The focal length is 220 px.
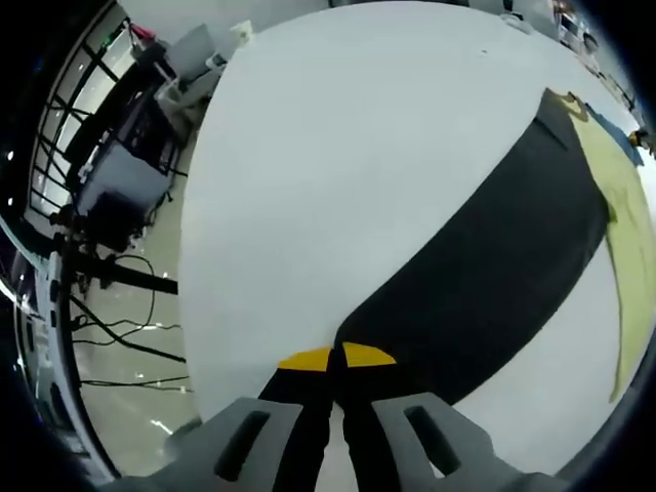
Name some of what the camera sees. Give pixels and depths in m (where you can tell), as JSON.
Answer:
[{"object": "yellow garment", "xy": [630, 226]}, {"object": "dark cloth", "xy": [492, 267], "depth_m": 0.108}, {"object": "white table", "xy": [337, 154], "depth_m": 0.176}]

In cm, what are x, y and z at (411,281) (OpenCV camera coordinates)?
(4.7, 2.1, 12.3)

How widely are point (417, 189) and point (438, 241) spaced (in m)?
0.047

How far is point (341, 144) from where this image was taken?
17.9 cm

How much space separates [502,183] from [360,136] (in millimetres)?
128

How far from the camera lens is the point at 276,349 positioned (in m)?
0.141

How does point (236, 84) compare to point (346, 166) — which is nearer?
point (346, 166)

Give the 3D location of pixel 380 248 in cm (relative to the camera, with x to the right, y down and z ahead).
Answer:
(3.3, 0.2, 14.4)

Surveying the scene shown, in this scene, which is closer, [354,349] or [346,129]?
[354,349]

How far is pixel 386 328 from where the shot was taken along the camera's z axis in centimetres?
11.7

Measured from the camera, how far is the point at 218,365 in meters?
0.147

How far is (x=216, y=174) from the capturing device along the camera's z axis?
0.211m

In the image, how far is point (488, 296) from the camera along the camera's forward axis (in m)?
0.104

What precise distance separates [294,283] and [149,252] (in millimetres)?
1882

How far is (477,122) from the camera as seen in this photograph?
0.505 ft

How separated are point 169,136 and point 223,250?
2118 mm

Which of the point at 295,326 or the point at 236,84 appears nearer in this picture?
the point at 295,326

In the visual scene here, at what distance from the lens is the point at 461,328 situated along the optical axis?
10.3cm
